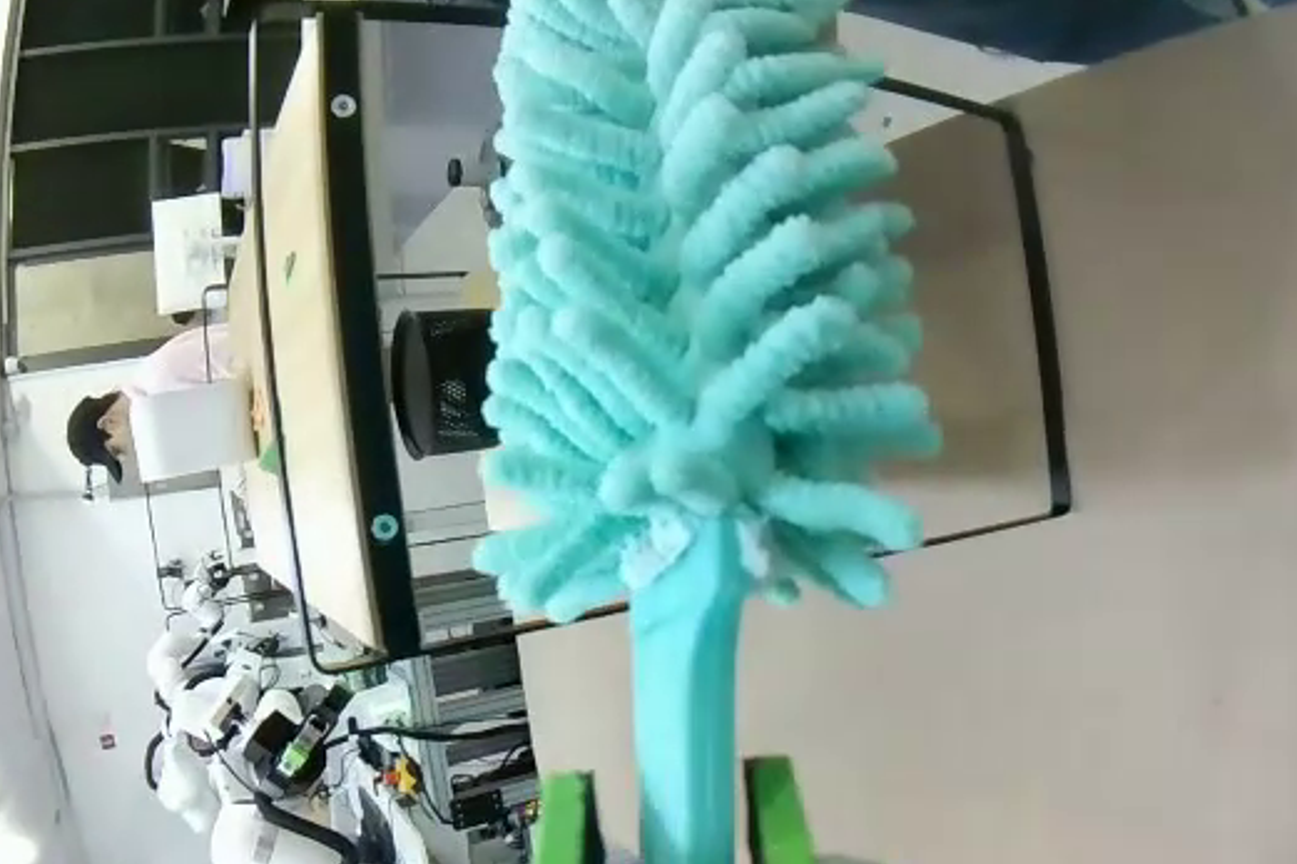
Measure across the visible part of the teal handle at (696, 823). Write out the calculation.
Real size ≈ 1.3 cm
Edges: (641, 822), (733, 825)
Apparent size = √((733 − 641)² + (825 − 822)²) = 92 px
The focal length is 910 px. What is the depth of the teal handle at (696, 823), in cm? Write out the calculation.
Depth = focal length × real size / apparent size = 910 × 1.3 / 92 = 12.9 cm
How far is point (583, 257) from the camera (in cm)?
12.2
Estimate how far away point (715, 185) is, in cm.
12.2
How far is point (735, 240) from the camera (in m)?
0.120
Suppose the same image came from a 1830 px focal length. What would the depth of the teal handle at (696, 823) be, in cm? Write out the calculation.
Depth = focal length × real size / apparent size = 1830 × 1.3 / 92 = 25.9 cm
